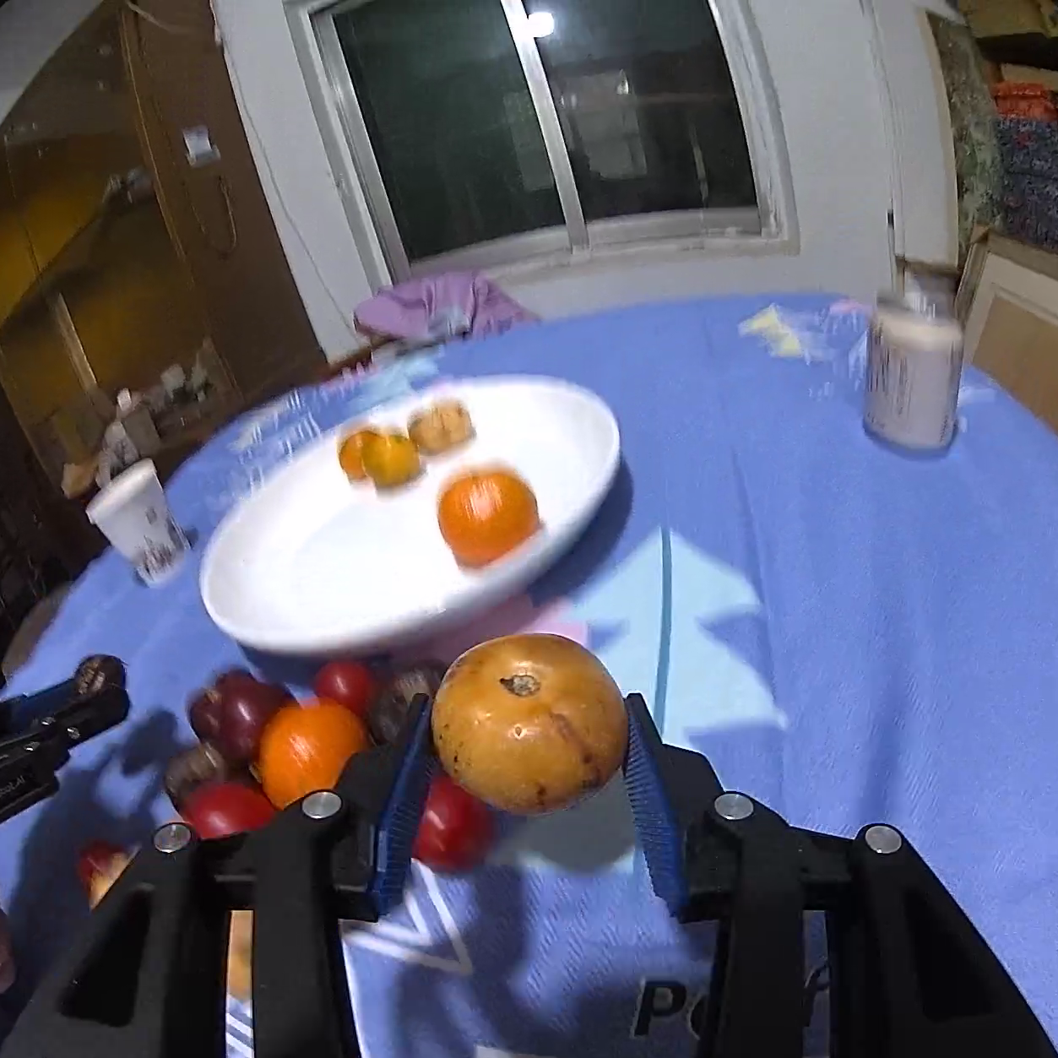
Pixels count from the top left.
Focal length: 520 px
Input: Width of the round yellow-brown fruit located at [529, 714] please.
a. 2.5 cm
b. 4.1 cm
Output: b
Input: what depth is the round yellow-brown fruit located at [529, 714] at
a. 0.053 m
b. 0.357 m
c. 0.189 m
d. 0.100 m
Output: d
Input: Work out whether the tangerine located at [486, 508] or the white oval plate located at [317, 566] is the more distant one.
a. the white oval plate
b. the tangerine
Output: a
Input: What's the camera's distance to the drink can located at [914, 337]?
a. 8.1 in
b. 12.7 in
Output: a
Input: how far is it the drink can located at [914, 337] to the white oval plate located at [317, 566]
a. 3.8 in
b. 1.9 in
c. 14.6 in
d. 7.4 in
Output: c
